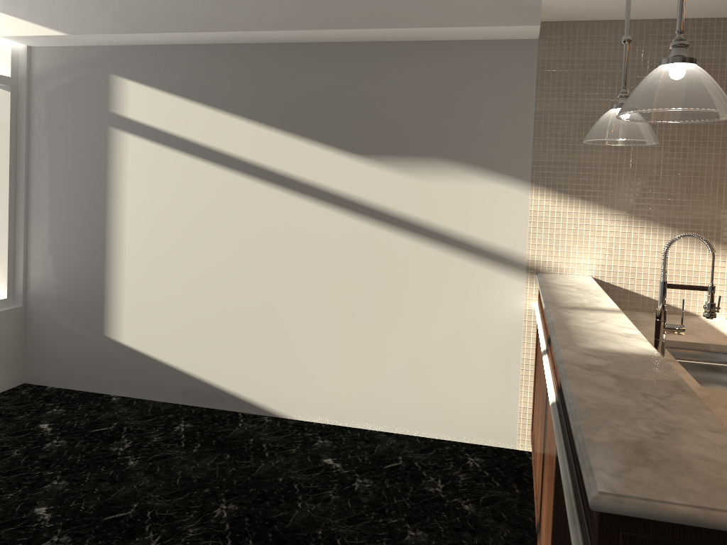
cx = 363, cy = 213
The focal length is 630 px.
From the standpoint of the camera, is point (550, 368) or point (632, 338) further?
point (550, 368)

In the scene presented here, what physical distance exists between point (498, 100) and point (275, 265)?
5.84 ft

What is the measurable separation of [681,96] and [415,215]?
2.33m

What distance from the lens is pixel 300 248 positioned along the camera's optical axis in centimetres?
412

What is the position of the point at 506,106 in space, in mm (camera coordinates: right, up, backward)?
(864, 648, -3785)

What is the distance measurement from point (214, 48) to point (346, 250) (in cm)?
163

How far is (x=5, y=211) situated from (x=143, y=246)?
1.09 meters

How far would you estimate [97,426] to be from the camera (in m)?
3.93

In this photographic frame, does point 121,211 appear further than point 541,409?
Yes

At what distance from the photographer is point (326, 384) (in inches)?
162

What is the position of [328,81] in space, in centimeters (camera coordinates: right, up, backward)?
(-23, 85, -404)

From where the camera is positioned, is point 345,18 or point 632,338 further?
point 345,18

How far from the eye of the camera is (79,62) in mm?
4479

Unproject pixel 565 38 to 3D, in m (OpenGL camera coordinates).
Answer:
(1.19, 1.03, -3.69)

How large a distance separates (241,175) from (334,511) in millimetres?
2172

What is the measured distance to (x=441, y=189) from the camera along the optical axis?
3.89 meters

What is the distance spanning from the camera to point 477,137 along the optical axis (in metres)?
3.83

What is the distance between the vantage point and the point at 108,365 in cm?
450

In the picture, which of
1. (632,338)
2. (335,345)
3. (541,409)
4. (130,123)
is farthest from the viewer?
(130,123)

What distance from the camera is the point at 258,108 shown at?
416 cm

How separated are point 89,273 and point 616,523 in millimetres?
4234

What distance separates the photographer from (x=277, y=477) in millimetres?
3348

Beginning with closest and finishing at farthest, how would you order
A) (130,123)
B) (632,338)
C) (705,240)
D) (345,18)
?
(632,338) < (705,240) < (345,18) < (130,123)
